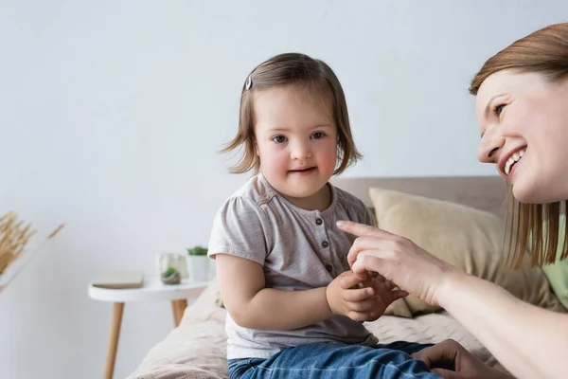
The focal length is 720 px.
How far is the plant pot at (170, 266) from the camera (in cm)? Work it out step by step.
Edges: (172, 252), (172, 285)
Real size ≈ 12.3 cm
Size in the image = 285 − 252 = 33 px
Distance from the camera = focal length × real size / size in the image = 720 × 12.3 / 33 = 268.4 cm
